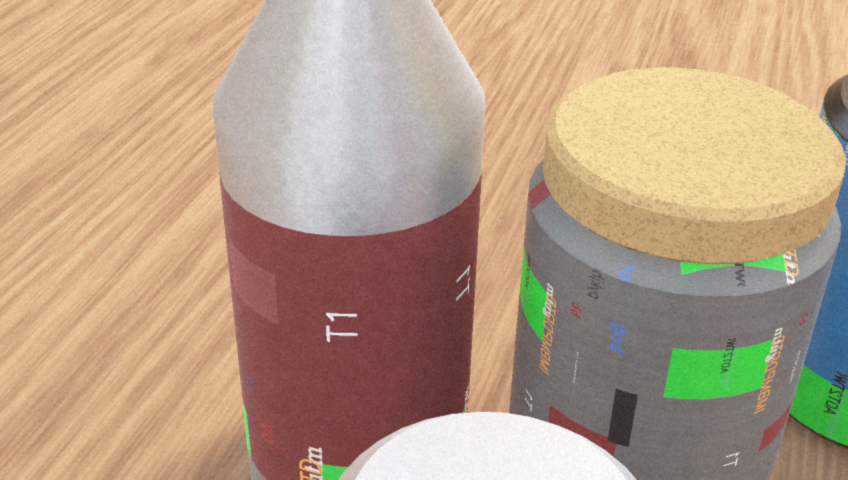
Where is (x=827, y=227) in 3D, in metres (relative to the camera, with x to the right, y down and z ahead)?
(0.095, -0.003, 0.263)

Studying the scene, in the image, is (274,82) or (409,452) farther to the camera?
(274,82)

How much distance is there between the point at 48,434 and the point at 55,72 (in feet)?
0.858

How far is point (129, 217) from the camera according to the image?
46.5 centimetres

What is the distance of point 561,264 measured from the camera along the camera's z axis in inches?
10.33

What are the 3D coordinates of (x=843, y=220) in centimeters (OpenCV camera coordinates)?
(12.3, -0.6, 32.6)

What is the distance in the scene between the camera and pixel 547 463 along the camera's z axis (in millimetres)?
177

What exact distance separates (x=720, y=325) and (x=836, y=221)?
0.144 ft

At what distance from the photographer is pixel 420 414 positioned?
30.6 cm

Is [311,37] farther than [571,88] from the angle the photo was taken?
No

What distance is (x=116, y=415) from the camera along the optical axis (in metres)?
0.371

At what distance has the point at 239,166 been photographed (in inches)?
10.48

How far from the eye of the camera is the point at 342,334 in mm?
282

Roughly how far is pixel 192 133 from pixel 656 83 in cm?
29.0

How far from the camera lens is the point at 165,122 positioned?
529 millimetres

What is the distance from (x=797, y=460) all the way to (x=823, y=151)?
0.458 ft

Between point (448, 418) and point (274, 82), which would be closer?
point (448, 418)

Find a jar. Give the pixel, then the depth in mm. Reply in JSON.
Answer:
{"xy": [675, 269], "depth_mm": 248}
